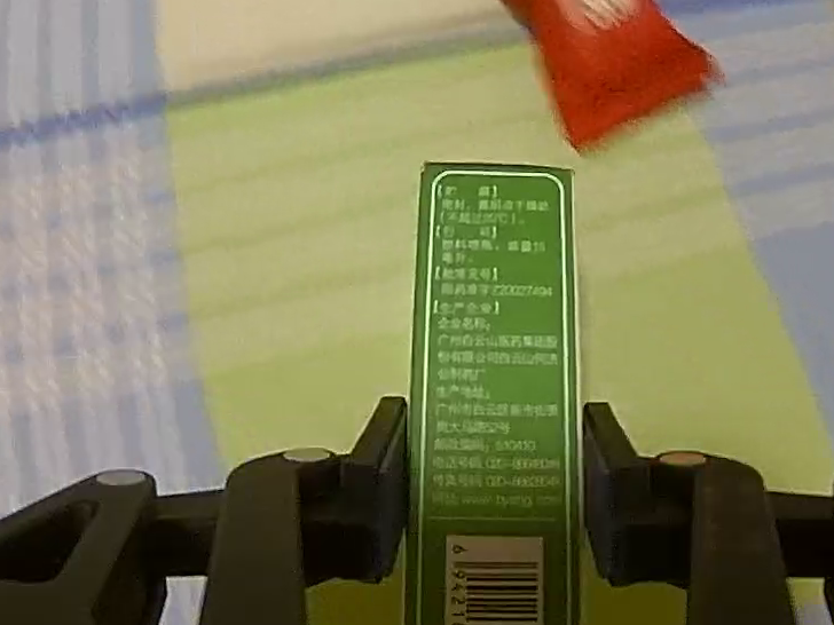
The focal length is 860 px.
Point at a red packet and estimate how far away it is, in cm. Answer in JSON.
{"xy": [593, 18], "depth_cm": 22.8}
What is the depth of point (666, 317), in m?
0.217
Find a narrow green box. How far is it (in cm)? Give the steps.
Pixel: (498, 369)
Endpoints: (410, 407), (577, 410)
Apparent size = √((577 - 410)² + (410 - 407)²) = 167 px
Physical size ≈ 2.6 cm
Distance from the camera = focal length × physical size / apparent size = 860 × 2.6 / 167 = 13.4 cm
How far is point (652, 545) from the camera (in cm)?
10.1
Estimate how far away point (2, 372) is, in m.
0.189
